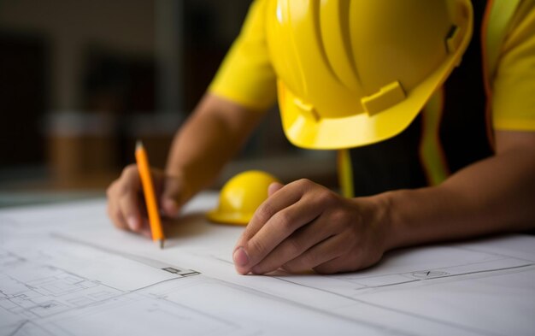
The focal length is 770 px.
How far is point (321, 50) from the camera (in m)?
0.854
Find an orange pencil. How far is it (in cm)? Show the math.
Pixel: (149, 194)
Endpoints: (138, 140), (161, 248)
Apparent size = sqrt((161 - 138)^2 + (248 - 140)^2) = 110 px
True size ≈ 12.9 cm
Depth = focal length * true size / apparent size = 770 * 12.9 / 110 = 90.3 cm
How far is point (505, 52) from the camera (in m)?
0.915
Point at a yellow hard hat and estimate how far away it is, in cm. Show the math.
Pixel: (241, 197)
Endpoints: (214, 221), (267, 173)
Apparent size = sqrt((267 - 214)^2 + (221 - 173)^2) = 72 px
True size ≈ 9.1 cm
Depth = focal length * true size / apparent size = 770 * 9.1 / 72 = 97.3 cm
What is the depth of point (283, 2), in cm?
86.4
